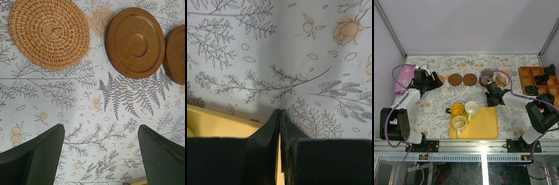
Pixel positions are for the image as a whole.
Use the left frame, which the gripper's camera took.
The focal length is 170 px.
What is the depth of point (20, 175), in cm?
7.3
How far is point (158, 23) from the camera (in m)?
0.277
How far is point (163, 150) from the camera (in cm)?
9.0
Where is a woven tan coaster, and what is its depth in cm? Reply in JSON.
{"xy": [49, 32], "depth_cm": 21.3}
